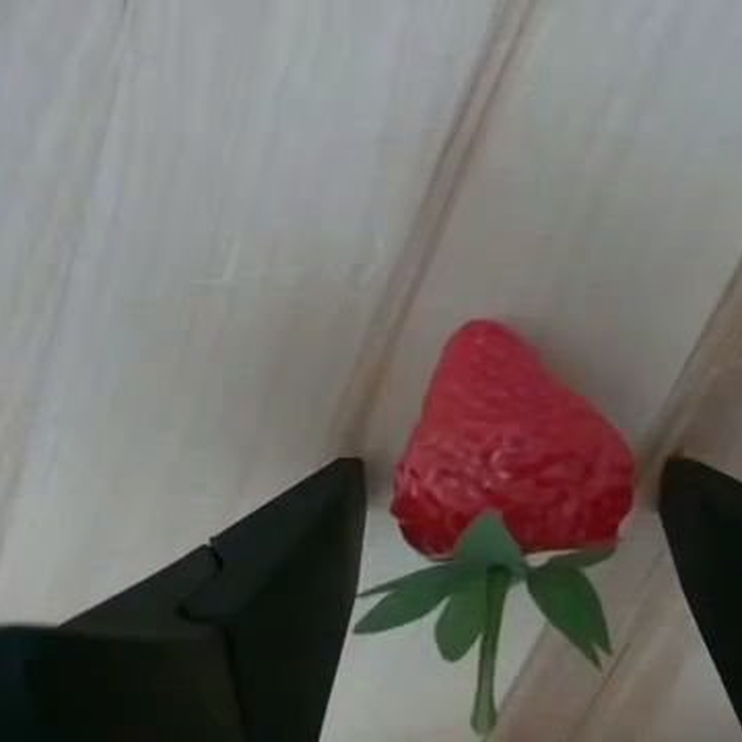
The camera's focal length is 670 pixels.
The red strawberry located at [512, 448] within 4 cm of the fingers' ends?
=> yes
